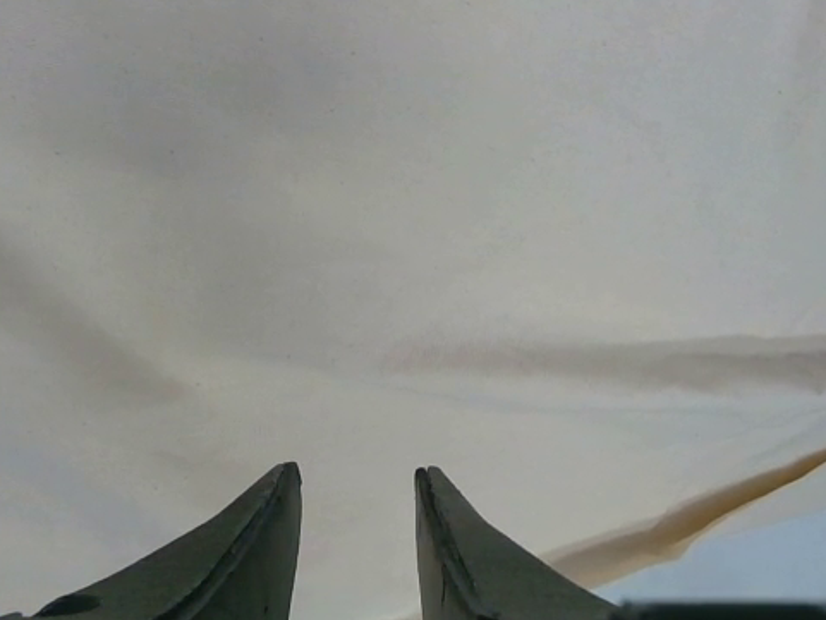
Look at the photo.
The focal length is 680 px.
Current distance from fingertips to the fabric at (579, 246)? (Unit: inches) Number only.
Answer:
6.4
